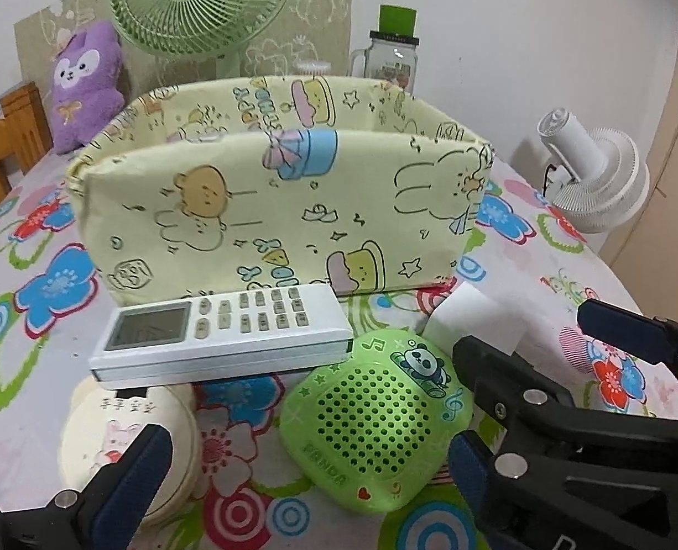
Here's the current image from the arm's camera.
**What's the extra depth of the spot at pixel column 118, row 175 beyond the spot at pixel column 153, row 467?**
26 millimetres

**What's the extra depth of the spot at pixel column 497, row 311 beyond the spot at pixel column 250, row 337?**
34 millimetres

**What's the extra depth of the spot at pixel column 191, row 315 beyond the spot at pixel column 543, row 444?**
84 millimetres

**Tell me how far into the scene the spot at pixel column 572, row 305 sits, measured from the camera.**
220 millimetres

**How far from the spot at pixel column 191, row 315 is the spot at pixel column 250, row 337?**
34 millimetres

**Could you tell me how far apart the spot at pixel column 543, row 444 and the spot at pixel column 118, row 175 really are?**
158 millimetres

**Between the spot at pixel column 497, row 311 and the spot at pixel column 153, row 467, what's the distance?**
173 millimetres

